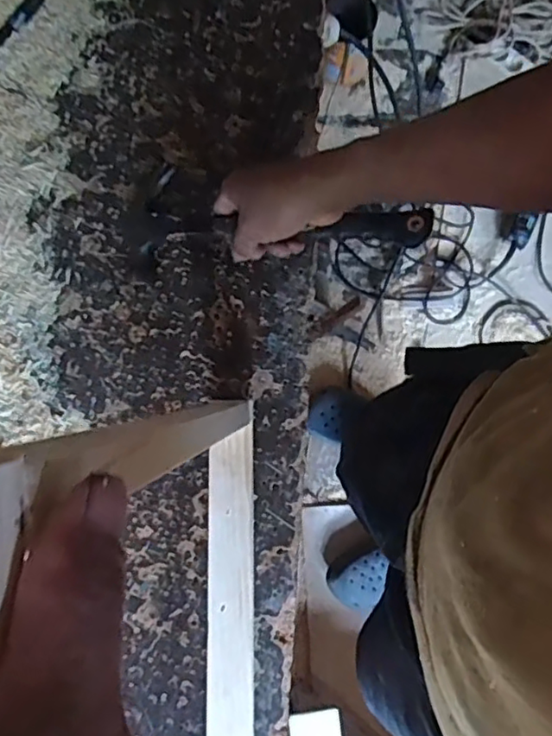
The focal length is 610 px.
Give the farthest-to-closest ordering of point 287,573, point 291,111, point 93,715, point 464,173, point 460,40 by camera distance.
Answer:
point 460,40 → point 291,111 → point 287,573 → point 464,173 → point 93,715

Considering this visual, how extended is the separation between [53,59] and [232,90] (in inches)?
7.61

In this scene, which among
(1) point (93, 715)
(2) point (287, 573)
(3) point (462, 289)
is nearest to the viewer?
(1) point (93, 715)

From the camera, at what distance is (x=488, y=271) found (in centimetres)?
136.2

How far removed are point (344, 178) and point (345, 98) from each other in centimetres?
123.0

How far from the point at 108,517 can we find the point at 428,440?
16.28 inches

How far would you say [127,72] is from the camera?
2.056 ft

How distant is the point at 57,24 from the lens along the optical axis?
2.097 ft

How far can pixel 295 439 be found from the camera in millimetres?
563

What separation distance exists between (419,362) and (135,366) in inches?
10.39

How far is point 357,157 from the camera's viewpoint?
419 mm

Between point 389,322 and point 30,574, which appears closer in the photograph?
point 30,574

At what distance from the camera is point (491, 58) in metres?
1.462

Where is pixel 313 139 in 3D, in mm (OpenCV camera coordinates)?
(37, -229, 608)

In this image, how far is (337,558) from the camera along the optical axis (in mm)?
1296

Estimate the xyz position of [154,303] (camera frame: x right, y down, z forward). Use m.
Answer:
(-0.117, -0.062, 0.585)

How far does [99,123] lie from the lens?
61.9 centimetres

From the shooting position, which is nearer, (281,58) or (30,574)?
(30,574)

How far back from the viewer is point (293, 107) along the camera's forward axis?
0.613 metres

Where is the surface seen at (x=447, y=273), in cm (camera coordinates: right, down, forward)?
(38.5, -21.3, 136.8)

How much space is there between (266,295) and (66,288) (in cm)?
19.6

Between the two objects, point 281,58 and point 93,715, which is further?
point 281,58

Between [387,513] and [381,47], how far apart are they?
1387 millimetres
